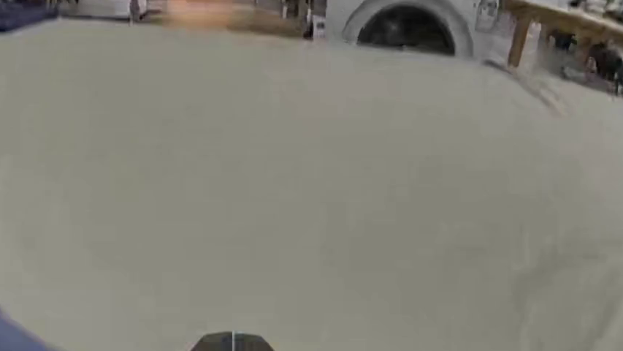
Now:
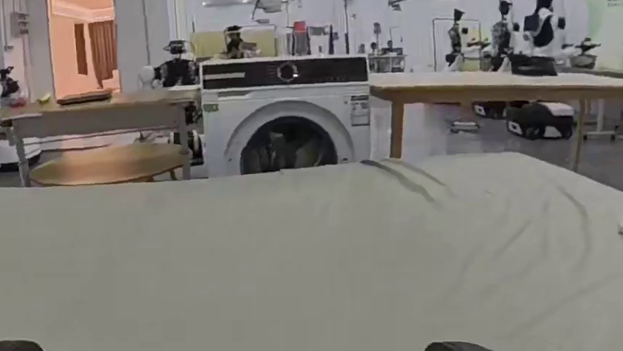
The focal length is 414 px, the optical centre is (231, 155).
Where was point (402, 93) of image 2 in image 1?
[529, 12]
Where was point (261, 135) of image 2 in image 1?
[378, 21]
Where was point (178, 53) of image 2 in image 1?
out of view
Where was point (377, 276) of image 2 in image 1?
[497, 156]
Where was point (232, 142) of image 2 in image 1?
[353, 18]
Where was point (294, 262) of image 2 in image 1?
[417, 124]
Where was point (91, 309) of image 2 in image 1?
[213, 125]
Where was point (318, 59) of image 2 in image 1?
out of view
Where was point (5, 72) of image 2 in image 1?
out of view
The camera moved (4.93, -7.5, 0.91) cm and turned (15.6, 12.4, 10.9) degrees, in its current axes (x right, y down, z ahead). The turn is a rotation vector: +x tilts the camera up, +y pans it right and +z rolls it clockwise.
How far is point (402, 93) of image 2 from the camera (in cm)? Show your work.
In image 1: (529, 12)
Lens distortion: too large to triangulate
Depth ≈ 136.2 cm
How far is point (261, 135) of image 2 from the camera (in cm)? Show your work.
In image 1: (378, 21)
Lens distortion: too large to triangulate
Depth ≈ 143.3 cm
